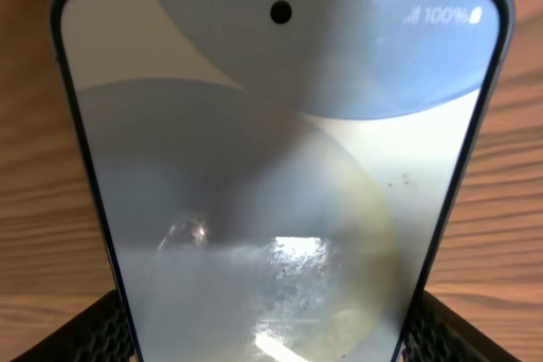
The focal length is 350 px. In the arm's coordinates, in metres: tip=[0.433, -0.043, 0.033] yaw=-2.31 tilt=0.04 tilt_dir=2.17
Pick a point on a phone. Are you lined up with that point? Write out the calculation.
Phone: at (276, 113)
Going straight down, the gripper lands at: (254, 310)
Offset right in the picture ~ 0.004 m
Offset up in the picture ~ 0.058 m
Picture right, in the arm's axes = (cos(yaw), sin(yaw)) = (cos(-2.31), sin(-2.31)) = (-0.674, -0.739)
Picture up, in the arm's axes = (-sin(yaw), cos(yaw)) = (0.739, -0.674)
Move = offset right * picture right + offset up * picture up = 0.004 * (-0.674, -0.739) + 0.058 * (0.739, -0.674) = (0.040, -0.042) m
Target = tip + move = (0.433, -0.043) + (0.040, -0.042) = (0.473, -0.085) m
Length of the move = sqrt(0.040**2 + (-0.042)**2) = 0.058 m
Lined up (within 0.02 m)? 0.058 >= 0.02, so no
